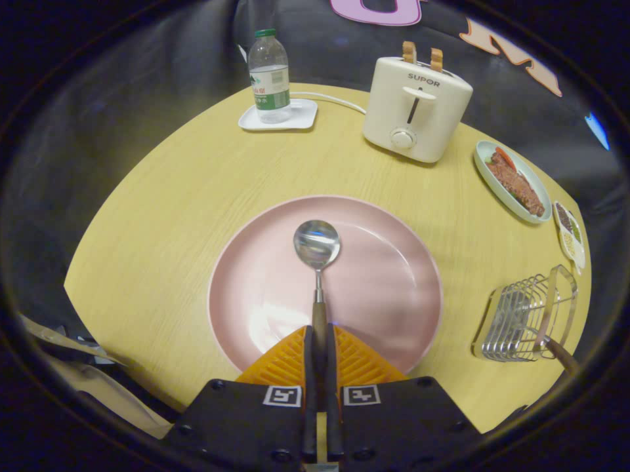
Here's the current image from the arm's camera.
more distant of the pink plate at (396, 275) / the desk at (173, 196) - The desk
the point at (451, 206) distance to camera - 256 millimetres
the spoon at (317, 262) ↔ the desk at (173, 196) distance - 254 millimetres
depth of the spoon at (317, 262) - 207 millimetres
